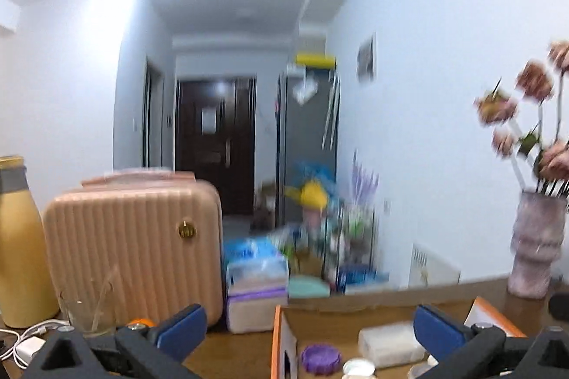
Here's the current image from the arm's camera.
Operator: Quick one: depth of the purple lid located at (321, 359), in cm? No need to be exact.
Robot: 42
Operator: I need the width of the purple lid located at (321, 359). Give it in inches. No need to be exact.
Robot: 2
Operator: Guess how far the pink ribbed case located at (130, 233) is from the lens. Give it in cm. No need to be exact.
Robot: 43
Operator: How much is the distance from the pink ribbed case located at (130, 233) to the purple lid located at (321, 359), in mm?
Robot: 329
